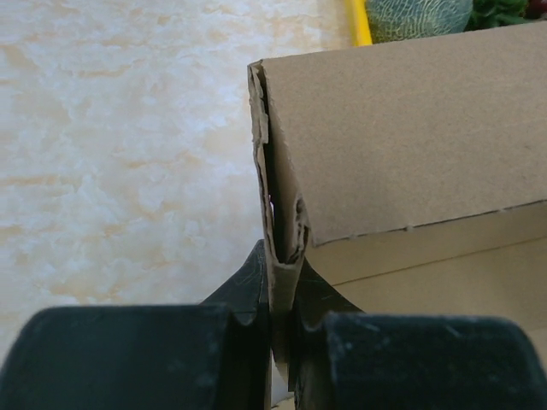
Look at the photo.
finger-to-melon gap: 0.331 m.
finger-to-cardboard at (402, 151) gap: 0.086 m.
